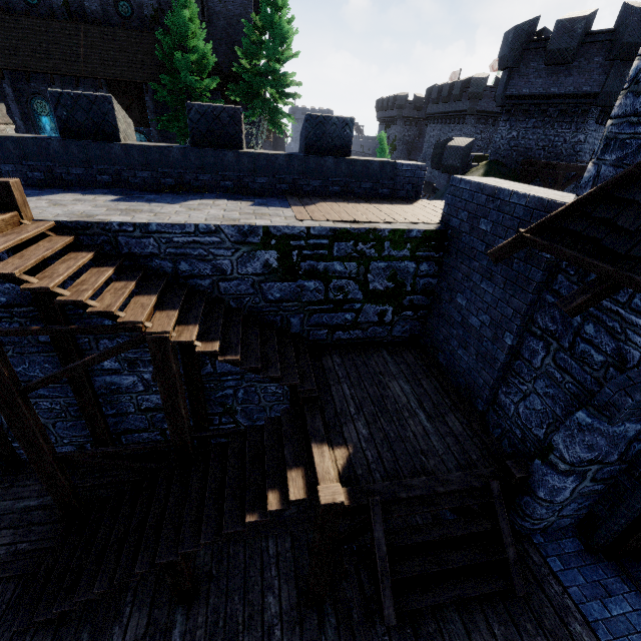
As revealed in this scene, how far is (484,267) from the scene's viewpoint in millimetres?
5832

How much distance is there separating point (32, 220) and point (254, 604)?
7.79 m

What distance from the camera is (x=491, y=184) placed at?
18.4 feet

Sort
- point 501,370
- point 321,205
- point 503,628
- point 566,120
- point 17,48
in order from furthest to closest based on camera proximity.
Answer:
point 17,48
point 566,120
point 321,205
point 501,370
point 503,628

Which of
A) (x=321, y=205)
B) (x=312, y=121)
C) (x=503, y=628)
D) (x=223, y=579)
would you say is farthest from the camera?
(x=312, y=121)

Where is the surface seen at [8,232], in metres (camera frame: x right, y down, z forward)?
(-4.62, -1.30, 4.74)

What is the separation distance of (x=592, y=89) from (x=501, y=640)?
76.3 ft

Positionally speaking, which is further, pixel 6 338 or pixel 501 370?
pixel 6 338

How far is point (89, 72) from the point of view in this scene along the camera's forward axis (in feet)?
73.7

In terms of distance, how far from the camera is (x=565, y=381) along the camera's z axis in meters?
4.47

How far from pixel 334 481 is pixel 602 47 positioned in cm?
2363

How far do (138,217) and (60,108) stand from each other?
14.5 ft

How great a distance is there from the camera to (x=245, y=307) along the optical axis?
22.5ft

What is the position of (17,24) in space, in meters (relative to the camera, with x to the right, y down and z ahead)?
(-20.56, -20.08, 21.75)

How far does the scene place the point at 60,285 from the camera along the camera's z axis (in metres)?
5.95

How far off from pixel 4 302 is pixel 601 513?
418 inches

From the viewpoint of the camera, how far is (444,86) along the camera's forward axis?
3747 cm

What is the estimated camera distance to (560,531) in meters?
5.16

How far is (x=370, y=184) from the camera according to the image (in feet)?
30.9

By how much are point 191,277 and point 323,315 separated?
2871 mm

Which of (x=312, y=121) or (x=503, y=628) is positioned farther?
(x=312, y=121)

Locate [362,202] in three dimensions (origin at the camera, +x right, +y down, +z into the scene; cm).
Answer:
(113, -321, 873)

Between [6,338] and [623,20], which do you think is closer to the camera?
[6,338]
